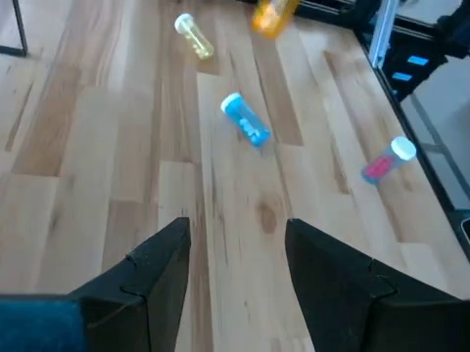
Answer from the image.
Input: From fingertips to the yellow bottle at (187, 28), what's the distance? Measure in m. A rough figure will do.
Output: 0.39 m
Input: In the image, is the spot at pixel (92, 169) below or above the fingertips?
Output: above
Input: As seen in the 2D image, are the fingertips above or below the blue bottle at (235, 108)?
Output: below
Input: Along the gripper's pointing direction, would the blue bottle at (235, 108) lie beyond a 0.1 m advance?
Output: yes
